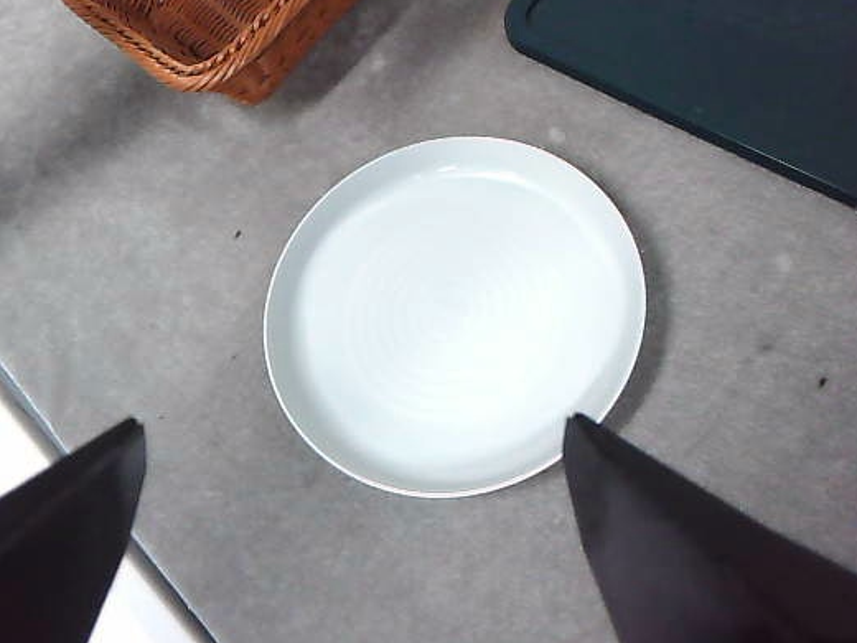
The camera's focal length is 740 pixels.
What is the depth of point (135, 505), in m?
0.118
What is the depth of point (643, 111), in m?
0.384
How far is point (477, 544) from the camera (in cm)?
32.2
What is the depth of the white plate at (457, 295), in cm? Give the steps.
Real size ≈ 18.4 cm
Edges: (311, 444), (596, 186)
Apparent size = √((596 − 311)² + (444 − 186)²) = 384 px
Distance from the camera = focal length × real size / apparent size = 740 × 18.4 / 384 = 35.5 cm
